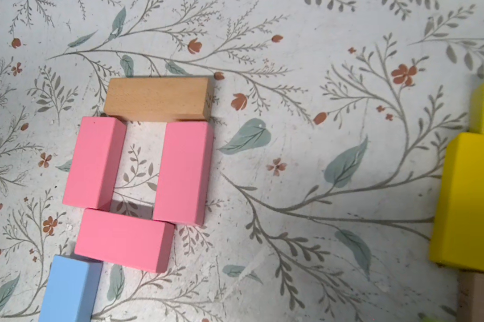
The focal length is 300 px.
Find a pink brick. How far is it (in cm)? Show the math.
Pixel: (94, 161)
Edges: (85, 207), (106, 117)
Apparent size = sqrt((106 - 85)^2 + (207 - 117)^2) = 92 px
Physical size ≈ 6.0 cm
Depth = focal length * physical size / apparent size = 300 * 6.0 / 92 = 19.6 cm
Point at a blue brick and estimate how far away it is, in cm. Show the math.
Pixel: (67, 311)
Edges: (41, 305), (91, 317)
Apparent size = sqrt((91 - 41)^2 + (317 - 305)^2) = 51 px
Physical size ≈ 3.2 cm
Depth = focal length * physical size / apparent size = 300 * 3.2 / 51 = 18.8 cm
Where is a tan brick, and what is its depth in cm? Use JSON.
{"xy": [157, 98], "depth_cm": 20.1}
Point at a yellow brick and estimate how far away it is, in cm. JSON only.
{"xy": [481, 203], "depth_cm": 13.9}
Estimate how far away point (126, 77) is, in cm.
23.0
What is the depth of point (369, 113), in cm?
17.5
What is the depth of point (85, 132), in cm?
21.1
